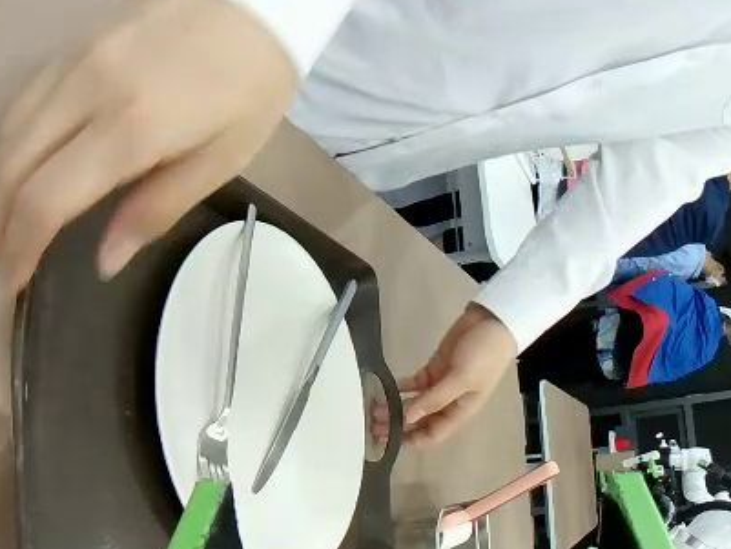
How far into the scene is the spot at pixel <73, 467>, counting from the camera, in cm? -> 31 cm
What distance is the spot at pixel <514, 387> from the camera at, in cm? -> 121 cm
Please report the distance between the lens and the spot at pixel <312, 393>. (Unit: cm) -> 51 cm
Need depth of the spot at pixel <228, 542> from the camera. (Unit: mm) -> 126 mm
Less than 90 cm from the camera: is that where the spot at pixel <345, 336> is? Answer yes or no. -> yes
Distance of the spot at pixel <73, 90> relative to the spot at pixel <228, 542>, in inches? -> 8 in
